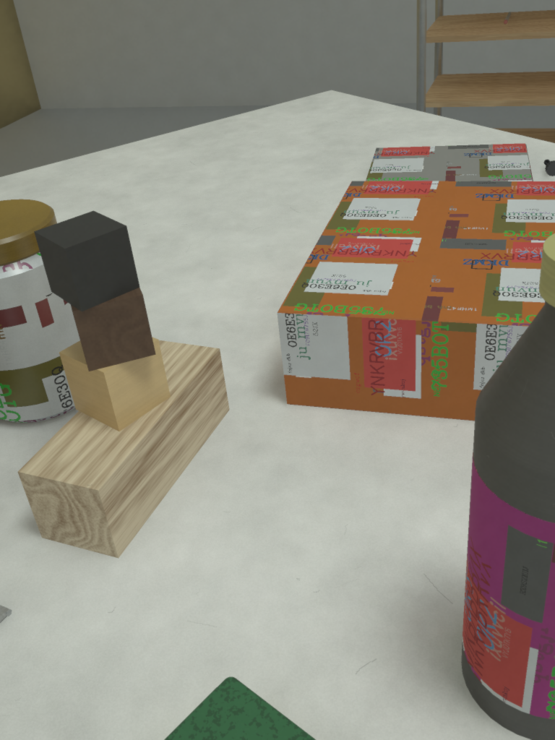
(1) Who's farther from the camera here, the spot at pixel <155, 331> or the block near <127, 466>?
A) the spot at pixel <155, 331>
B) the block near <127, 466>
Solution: A) the spot at pixel <155, 331>
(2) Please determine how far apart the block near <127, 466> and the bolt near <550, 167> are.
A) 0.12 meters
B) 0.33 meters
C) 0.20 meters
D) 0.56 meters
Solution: D) 0.56 meters
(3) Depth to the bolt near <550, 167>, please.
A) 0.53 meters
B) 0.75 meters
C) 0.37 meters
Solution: B) 0.75 meters
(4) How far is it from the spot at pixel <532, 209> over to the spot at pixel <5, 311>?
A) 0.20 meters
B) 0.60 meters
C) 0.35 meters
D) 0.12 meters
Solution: C) 0.35 meters
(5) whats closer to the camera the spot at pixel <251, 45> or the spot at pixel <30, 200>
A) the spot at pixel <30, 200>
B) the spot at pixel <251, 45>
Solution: A) the spot at pixel <30, 200>
